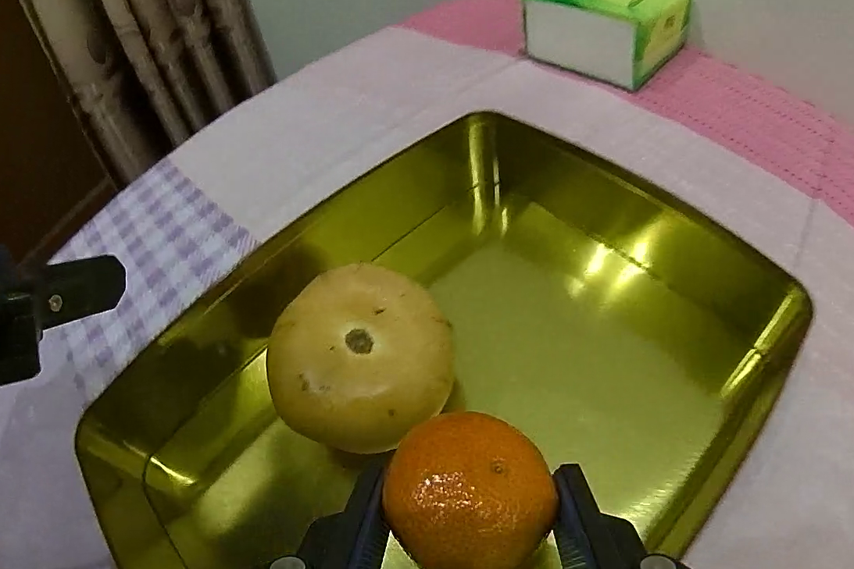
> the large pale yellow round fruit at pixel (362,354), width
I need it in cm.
Just about 6.2 centimeters.
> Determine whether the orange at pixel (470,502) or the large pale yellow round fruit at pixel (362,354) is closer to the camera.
The orange, it seems.
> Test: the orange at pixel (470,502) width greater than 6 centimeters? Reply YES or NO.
NO
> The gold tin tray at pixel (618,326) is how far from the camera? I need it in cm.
The gold tin tray at pixel (618,326) sits about 19.8 centimeters away.
